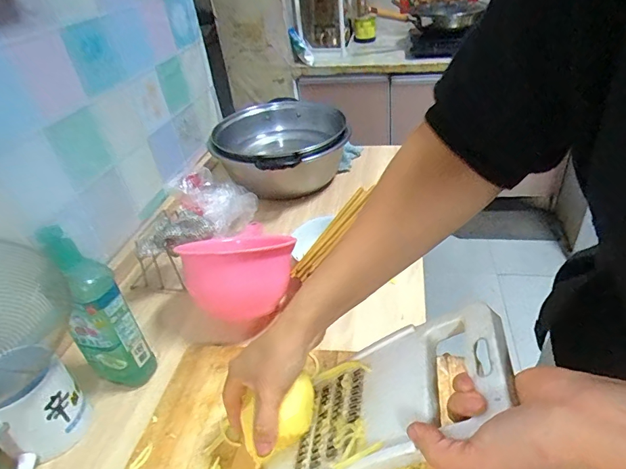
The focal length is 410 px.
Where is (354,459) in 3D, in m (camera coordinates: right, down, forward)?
(0.030, 0.157, 0.288)

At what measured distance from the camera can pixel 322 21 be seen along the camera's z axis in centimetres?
194.1

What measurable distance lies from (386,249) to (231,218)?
460mm

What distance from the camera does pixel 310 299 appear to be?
33.1 centimetres

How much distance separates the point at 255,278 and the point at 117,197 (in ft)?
1.116

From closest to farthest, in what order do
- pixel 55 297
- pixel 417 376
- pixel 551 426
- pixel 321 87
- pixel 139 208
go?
pixel 551 426, pixel 417 376, pixel 55 297, pixel 139 208, pixel 321 87

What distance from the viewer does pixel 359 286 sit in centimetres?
33.5

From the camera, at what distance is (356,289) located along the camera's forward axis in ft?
1.101

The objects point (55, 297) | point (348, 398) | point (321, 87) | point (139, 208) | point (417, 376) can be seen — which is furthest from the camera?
point (321, 87)

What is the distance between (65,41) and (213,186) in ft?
0.956

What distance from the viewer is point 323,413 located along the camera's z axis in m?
0.356

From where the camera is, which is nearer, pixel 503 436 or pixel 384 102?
pixel 503 436

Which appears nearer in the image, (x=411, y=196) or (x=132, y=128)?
(x=411, y=196)

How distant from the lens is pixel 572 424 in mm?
195

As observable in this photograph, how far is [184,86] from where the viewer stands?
0.944 meters

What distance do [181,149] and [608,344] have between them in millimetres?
826

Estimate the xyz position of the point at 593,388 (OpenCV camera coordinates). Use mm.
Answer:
(147, 81, 204)

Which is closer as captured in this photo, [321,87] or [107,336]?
[107,336]

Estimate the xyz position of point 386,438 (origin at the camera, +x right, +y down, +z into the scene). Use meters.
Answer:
(0.051, 0.142, 0.283)

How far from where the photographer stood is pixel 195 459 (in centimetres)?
42.6

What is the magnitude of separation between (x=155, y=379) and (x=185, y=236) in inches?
7.81

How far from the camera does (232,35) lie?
5.166 feet

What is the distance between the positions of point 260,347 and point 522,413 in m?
0.214
